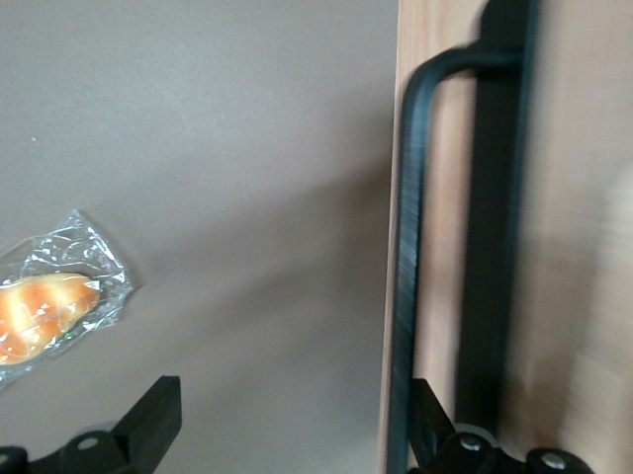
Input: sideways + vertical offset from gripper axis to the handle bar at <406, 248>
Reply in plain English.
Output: Relative to where the gripper currently aims, the handle bar at <406, 248> lies 3.7 cm right and 5.8 cm up.
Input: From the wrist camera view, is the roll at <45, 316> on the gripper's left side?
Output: yes
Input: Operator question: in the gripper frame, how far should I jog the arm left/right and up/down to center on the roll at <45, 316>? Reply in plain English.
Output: To line the gripper up with the roll at <45, 316> in its own frame, it should move 19.7 cm left and 2.6 cm down.
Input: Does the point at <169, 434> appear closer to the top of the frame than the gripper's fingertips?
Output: No.
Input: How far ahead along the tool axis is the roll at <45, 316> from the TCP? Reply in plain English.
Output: For the fingertips to be even with the roll at <45, 316>, the arm must advance 12.7 cm.
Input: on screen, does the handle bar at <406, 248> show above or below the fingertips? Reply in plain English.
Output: In the photo, the handle bar at <406, 248> is above the fingertips.
